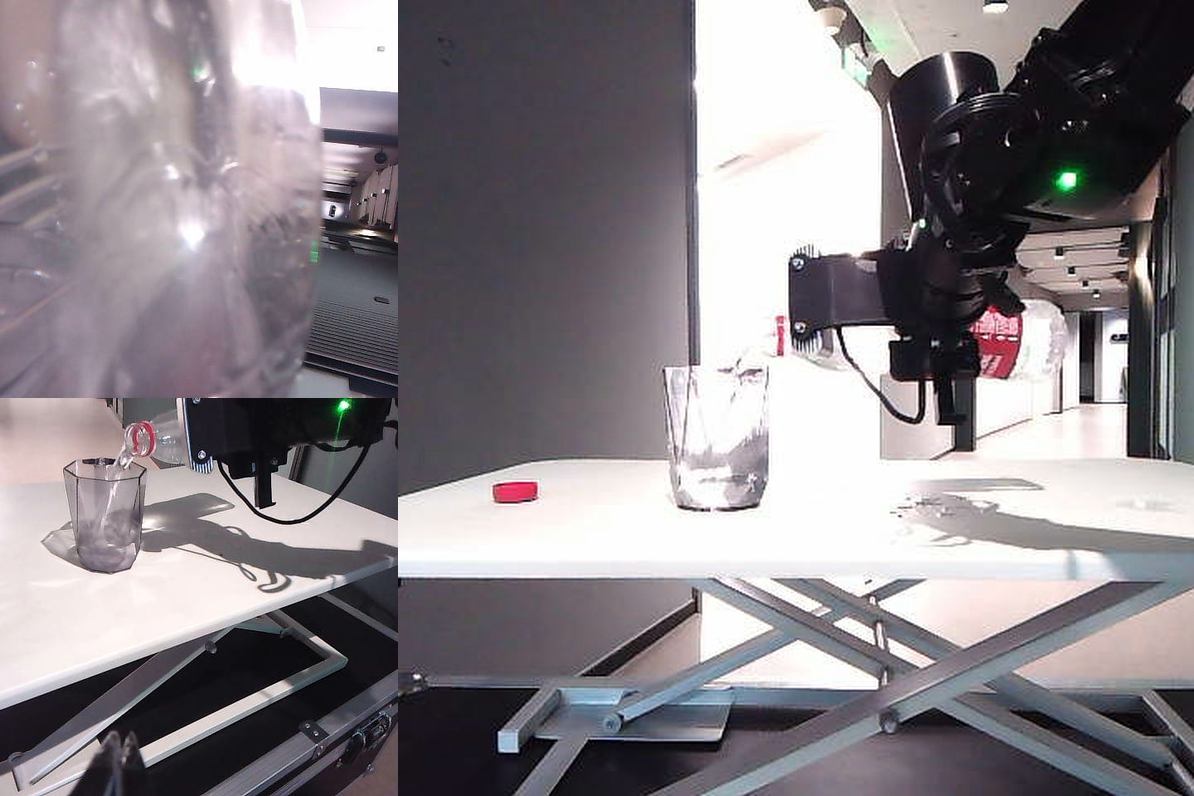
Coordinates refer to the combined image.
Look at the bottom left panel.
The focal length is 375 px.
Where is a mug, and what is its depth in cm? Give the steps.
Location: (105, 522)
Opposite edges: (97, 570), (106, 459)
Size in the image = √((106 − 97)² + (570 − 459)²) = 111 px
Real size ≈ 12.0 cm
Depth = focal length × real size ÷ size in the image = 375 × 12.0 ÷ 111 = 40.5 cm
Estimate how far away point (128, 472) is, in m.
0.397
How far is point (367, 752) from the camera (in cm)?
72.2
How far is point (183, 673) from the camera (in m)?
0.614
